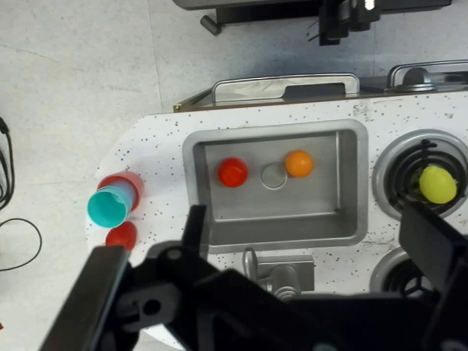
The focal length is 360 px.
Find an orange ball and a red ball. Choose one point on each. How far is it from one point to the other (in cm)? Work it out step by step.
Orange ball: at (300, 164), depth ≈ 53.0 cm
Red ball: at (233, 171), depth ≈ 53.5 cm
Offset across the image ≈ 10.0 cm
Depth offset = 53.5 − 53.0 = 0.5 cm
Straight-line distance = √(offset across the image² + depth offset²) = √(10.0² + 0.5²) = 10.0 cm
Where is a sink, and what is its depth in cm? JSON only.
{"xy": [245, 204], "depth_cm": 57.8}
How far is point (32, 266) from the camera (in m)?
1.157
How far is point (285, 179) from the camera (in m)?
0.564
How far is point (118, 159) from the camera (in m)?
0.495
